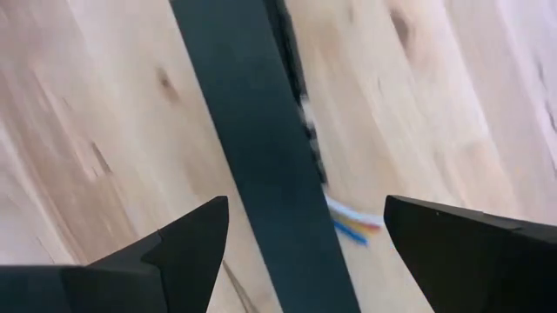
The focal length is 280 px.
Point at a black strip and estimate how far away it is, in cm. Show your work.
Pixel: (224, 26)
Endpoints: (231, 168), (308, 142)
Size in pixels = sqrt((308 - 231)**2 + (168 - 142)**2) = 81 px
Actual size ~ 6.2 cm
Distance = focal length * actual size / size in pixels = 280 * 6.2 / 81 = 21.4 cm
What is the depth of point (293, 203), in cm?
22.2
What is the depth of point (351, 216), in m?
0.231
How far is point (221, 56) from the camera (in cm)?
21.0
